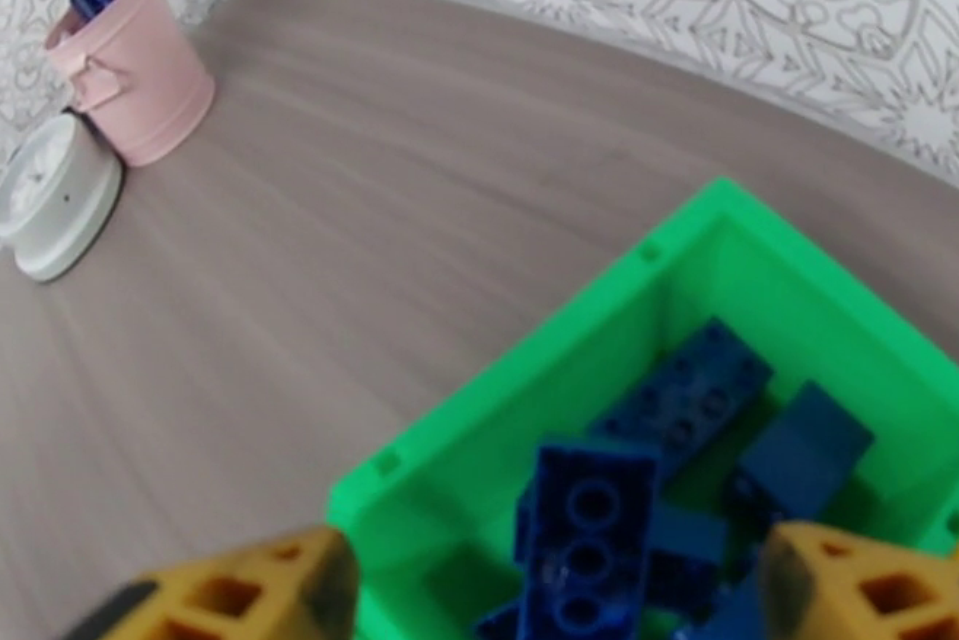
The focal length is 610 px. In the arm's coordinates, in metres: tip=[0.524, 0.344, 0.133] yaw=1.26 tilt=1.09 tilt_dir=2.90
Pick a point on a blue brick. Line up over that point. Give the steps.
Blue brick: at (588, 550)
Going straight down, the gripper lands at: (605, 589)
Error right in the picture ≈ -0.004 m
Error up in the picture ≈ 0.011 m
Picture right, in the arm's axes = (cos(yaw), sin(yaw)) = (cos(1.26), sin(1.26)) = (0.306, 0.952)
Picture up, in the arm's axes = (-sin(yaw), cos(yaw)) = (-0.952, 0.306)
Move = error right × picture right + error up × picture up = -0.004 × (0.306, 0.952) + 0.011 × (-0.952, 0.306) = (-0.012, 0.000) m
New position = tip + move = (0.524, 0.344) + (-0.012, 0.000) = (0.512, 0.344) m
Length of the move = √((-0.012)² + 0.000²) = 0.012 m
Lined up before the move (within 0.02 m)? 0.012 < 0.02, so yes
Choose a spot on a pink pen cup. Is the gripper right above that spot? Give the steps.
Pink pen cup: at (126, 70)
Going straight down, the gripper lands at: (605, 589)
Error right in the picture ≈ -0.276 m
Error up in the picture ≈ 0.247 m
Picture right, in the arm's axes = (cos(yaw), sin(yaw)) = (cos(1.26), sin(1.26)) = (0.306, 0.952)
Picture up, in the arm's axes = (-sin(yaw), cos(yaw)) = (-0.952, 0.306)
Move = error right × picture right + error up × picture up = -0.276 × (0.306, 0.952) + 0.247 × (-0.952, 0.306) = (-0.320, -0.187) m
New position = tip + move = (0.524, 0.344) + (-0.320, -0.187) = (0.204, 0.157) m
Length of the move = √((-0.320)² + (-0.187)²) = 0.371 m
Lined up (within 0.02 m)? 0.371 ≥ 0.02, so no
